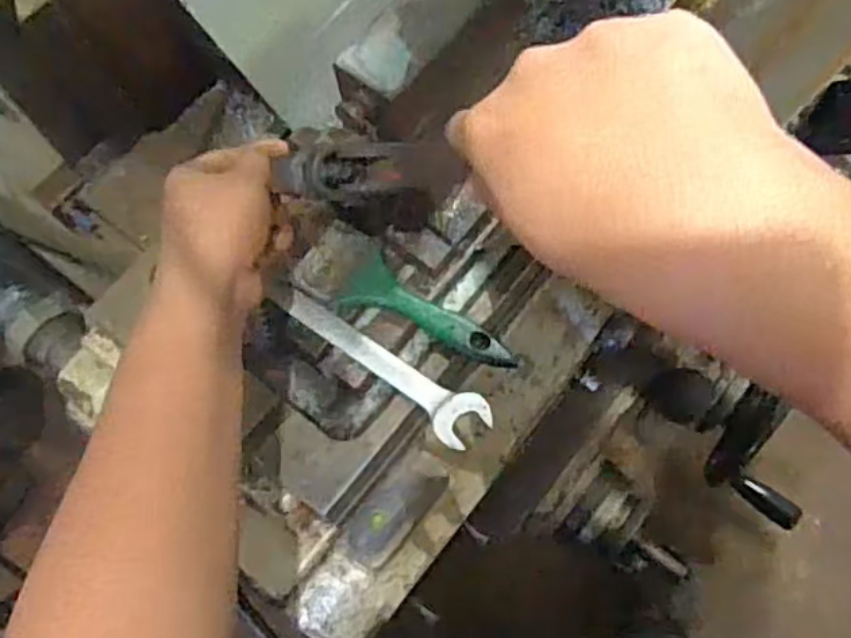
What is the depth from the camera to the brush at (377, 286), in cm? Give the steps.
Edge pixels: (316, 245), (514, 368)
Physical span across the view ≈ 17.1 cm
Apparent span = √((514 - 316)² + (368 - 245)²) = 233 px
Focal length ≈ 790 px
Depth = focal length × physical span / apparent span = 790 × 17.1 / 233 = 58.0 cm
